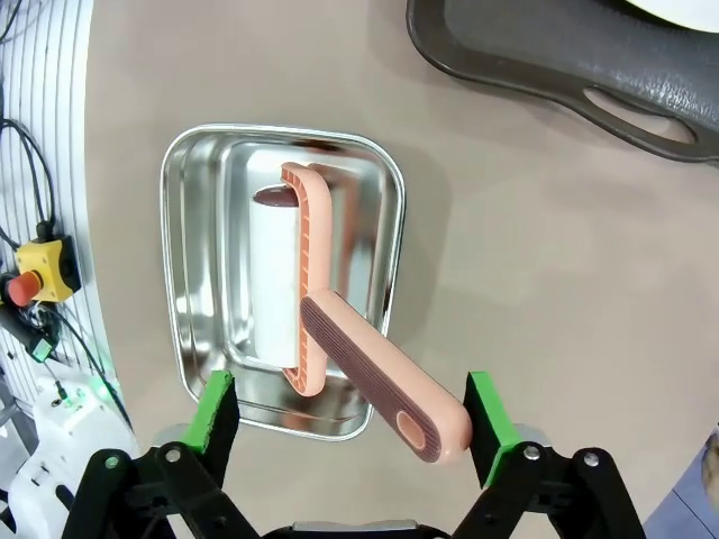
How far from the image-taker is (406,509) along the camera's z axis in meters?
0.346

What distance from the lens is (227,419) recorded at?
12.0 centimetres

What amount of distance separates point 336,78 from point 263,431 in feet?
0.927

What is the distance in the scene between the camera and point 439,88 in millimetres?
209

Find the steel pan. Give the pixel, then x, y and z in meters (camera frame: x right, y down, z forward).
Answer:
(197, 248), at (-0.103, -0.018, 0.241)

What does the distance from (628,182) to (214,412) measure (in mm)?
253

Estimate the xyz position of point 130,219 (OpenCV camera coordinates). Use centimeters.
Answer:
(-17.1, -4.3, 26.6)

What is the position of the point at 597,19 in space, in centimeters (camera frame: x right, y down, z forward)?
(13.8, -15.0, 17.3)

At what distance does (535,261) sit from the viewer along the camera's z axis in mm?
239

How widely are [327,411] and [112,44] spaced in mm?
301

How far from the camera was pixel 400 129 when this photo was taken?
221 mm

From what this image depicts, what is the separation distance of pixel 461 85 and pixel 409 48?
36mm

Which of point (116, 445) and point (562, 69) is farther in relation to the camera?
point (116, 445)

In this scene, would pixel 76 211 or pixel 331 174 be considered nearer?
pixel 331 174

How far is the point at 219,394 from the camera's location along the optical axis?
0.120 m

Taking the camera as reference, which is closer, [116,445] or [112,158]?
[112,158]

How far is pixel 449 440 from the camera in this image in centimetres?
11.8

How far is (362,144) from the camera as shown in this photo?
0.570ft
